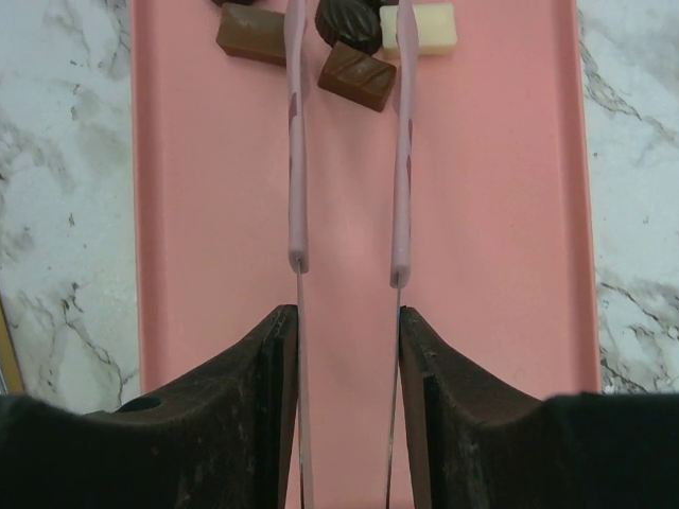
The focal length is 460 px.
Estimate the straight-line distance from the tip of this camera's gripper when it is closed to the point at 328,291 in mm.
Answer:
83

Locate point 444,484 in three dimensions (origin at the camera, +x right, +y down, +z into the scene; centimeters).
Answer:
(1.4, 3.1, 6.1)

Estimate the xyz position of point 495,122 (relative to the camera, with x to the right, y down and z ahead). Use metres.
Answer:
(0.081, -0.068, 0.233)

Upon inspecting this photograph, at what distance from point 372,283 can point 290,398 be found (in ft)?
0.375

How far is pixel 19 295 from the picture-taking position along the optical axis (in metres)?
0.236

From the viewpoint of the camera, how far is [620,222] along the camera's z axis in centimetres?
23.4

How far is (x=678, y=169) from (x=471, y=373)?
0.225m

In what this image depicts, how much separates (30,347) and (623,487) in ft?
0.885

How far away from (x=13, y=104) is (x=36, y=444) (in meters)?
0.264

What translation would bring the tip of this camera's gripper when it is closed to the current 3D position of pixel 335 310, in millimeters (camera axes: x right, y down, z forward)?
(-5, 8, 82)

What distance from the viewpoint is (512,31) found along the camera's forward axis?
23.5cm

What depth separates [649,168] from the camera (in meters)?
0.235

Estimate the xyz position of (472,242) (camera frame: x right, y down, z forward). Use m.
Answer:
(0.068, -0.006, 0.231)

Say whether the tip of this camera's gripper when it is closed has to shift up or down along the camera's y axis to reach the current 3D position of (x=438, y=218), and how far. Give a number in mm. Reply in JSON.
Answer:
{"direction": "up", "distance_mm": 38}

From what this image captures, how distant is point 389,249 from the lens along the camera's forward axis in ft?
0.760

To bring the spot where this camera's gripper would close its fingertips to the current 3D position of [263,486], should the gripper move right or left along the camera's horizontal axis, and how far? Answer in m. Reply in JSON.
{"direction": "left", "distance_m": 0.019}

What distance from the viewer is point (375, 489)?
0.746ft

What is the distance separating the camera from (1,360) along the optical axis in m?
0.230

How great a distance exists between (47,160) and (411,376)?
0.740 feet

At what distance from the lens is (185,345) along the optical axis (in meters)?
0.231

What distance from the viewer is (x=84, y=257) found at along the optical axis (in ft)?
0.775

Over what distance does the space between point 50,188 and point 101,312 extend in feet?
0.221
